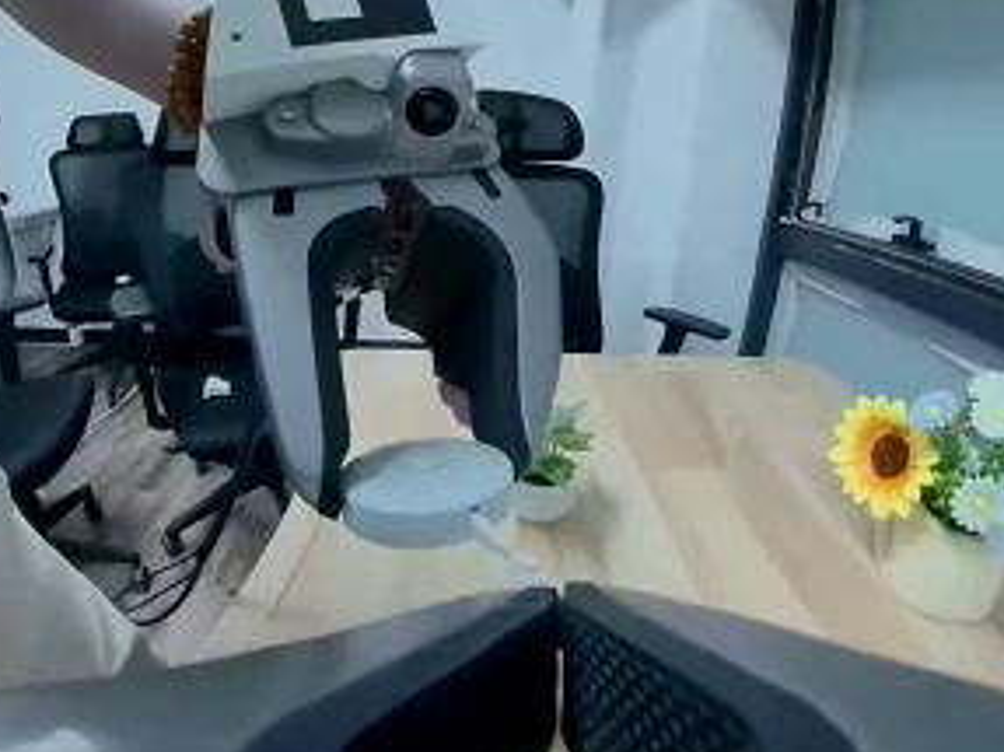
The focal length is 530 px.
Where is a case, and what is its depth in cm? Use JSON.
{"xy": [421, 484], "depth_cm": 14.0}
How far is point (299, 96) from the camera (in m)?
0.142
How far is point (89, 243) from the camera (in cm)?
172.1
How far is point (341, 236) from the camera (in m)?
0.153
